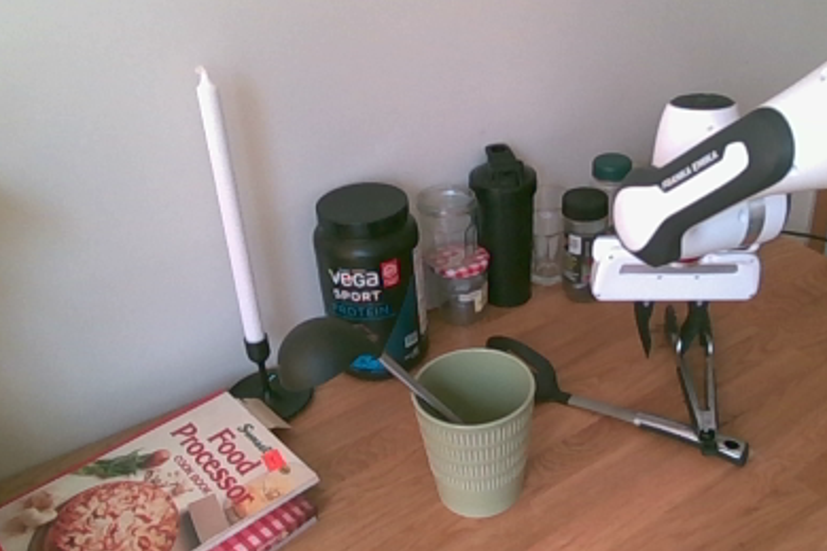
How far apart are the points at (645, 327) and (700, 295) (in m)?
0.081
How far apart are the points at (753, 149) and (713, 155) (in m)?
0.046
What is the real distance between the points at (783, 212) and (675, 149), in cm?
13.1
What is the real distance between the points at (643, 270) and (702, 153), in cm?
29.6
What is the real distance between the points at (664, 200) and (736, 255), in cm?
23.6
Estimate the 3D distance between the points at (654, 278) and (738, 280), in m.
0.101
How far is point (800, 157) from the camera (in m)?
0.639
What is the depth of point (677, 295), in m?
1.006
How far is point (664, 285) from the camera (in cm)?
99.7
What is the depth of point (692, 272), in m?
0.989
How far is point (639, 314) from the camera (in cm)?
103.0
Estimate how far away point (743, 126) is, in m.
0.665
